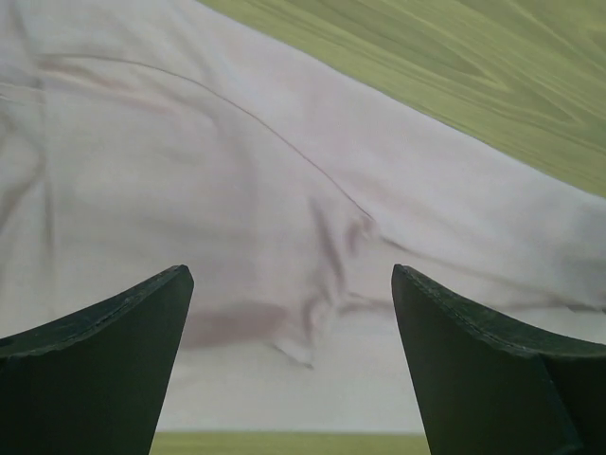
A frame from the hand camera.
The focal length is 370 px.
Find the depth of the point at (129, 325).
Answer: Approximately 9.9 cm.
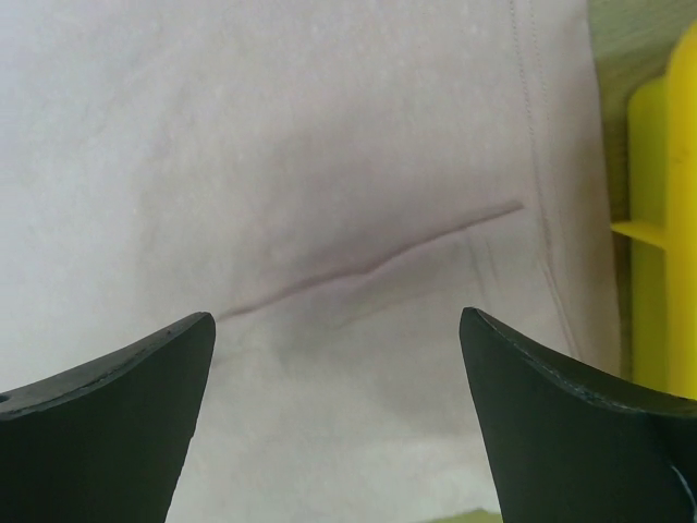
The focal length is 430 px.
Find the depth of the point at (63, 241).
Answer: Approximately 19.6 cm.
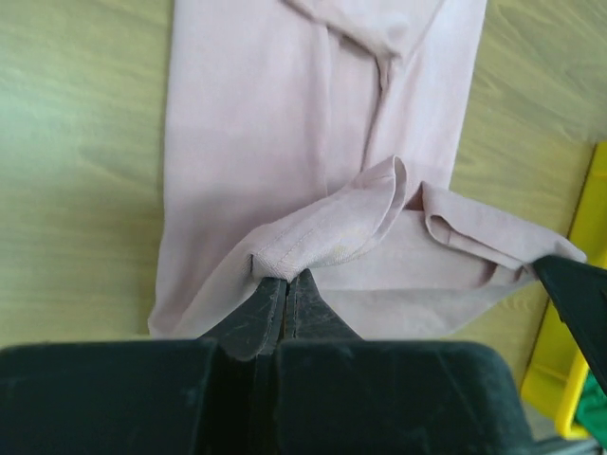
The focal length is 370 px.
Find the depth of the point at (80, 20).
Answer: Approximately 18.8 cm.
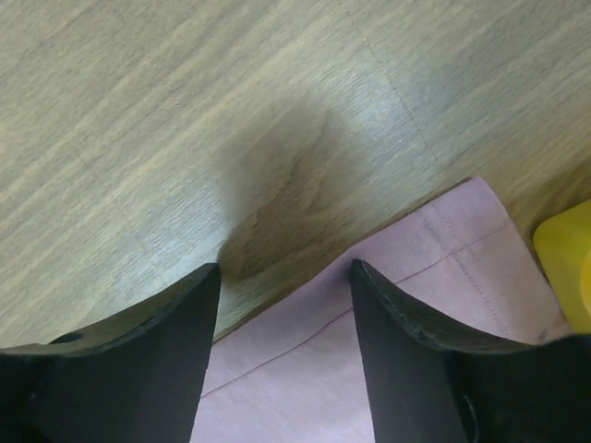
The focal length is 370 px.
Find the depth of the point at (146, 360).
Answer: Approximately 7.8 cm.
